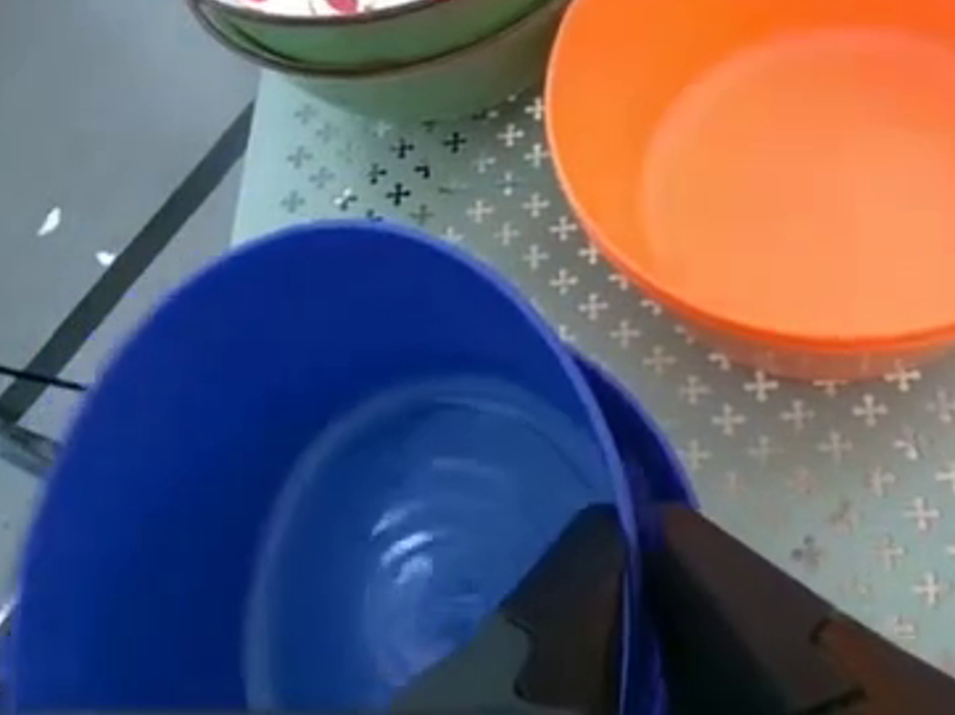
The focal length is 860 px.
- Sideways adjustment for the blue mini bowl at pixel <309, 539> in centimeters? Round it.
= left: 6
- Along the direction of approach, how far does the blue mini bowl at pixel <309, 539> lie ahead of the tips in centimeters? Round it. Number only.
= 4
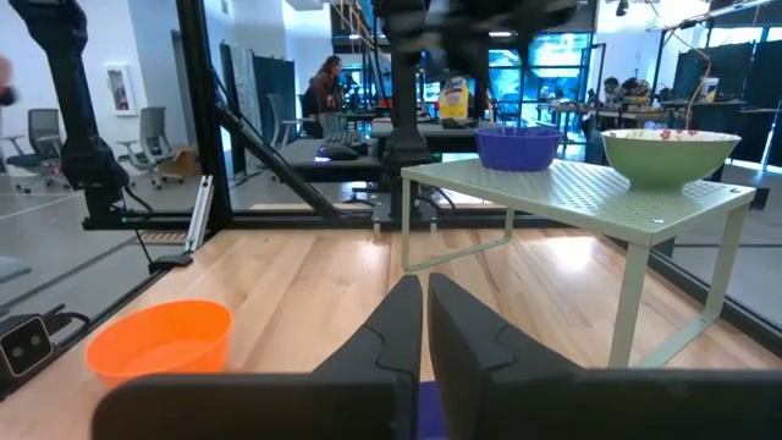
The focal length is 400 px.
- Sideways adjustment for the orange bowl at pixel <161, 339> in centimeters? Round it.
= left: 24
- Along the direction of approach, how far does the orange bowl at pixel <161, 339> lie ahead of the tips in centimeters? Round it. Number only.
= 24
